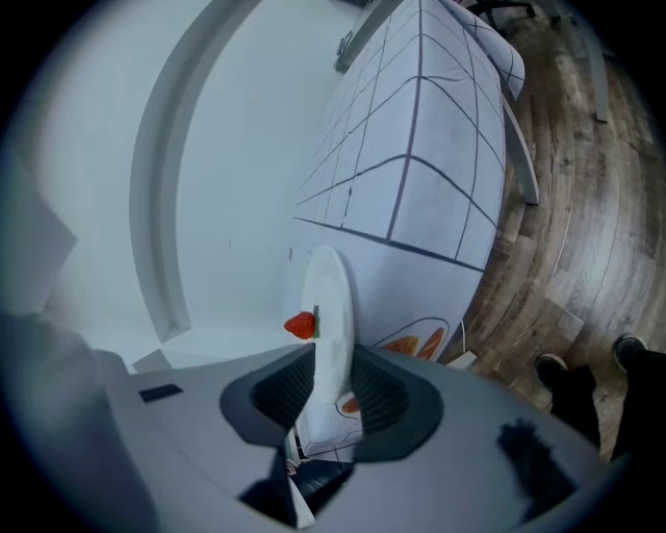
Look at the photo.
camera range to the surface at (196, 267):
628 mm.
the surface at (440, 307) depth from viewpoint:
124 mm.
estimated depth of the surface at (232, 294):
738 mm.
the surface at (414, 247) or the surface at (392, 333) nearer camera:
The surface at (414, 247).
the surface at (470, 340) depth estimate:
538 mm.
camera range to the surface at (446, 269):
109 mm.
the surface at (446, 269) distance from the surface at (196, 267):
932 mm.
